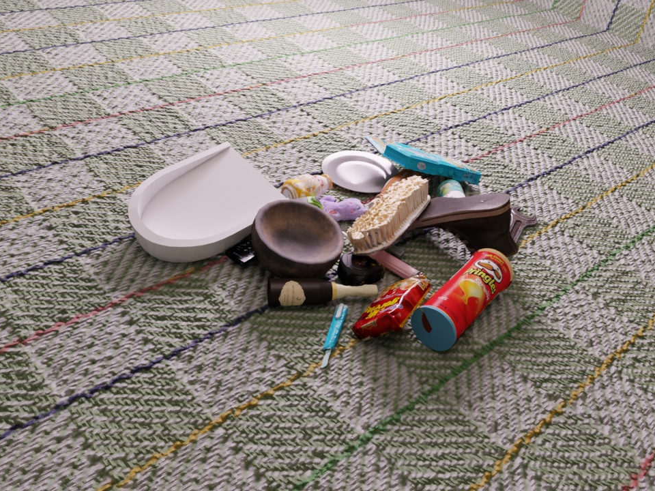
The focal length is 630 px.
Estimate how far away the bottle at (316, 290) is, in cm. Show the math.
Edges: (267, 292), (378, 292)
Actual size parallel to the image plane ≈ 18.6 cm
Size in pixels = 378 - 267 = 111 px
Depth = focal length × actual size / size in pixels = 630 × 18.6 / 111 = 105.6 cm
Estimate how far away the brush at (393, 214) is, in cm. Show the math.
Edges: (422, 177), (354, 253)
Actual size parallel to the image plane ≈ 19.2 cm
Size in pixels = √((422 - 354)² + (253 - 177)²) = 102 px
Depth = focal length × actual size / size in pixels = 630 × 19.2 / 102 = 118.6 cm
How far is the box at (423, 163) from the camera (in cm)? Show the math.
Edges: (367, 139), (481, 175)
Actual size parallel to the image plane ≈ 27.2 cm
Size in pixels = √((481 - 367)² + (175 - 139)²) = 120 px
Depth = focal length × actual size / size in pixels = 630 × 27.2 / 120 = 142.8 cm
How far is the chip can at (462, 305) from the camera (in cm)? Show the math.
Edges: (420, 341), (505, 256)
Actual size parallel to the image plane ≈ 20.5 cm
Size in pixels = √((505 - 420)² + (341 - 256)²) = 120 px
Depth = focal length × actual size / size in pixels = 630 × 20.5 / 120 = 107.6 cm
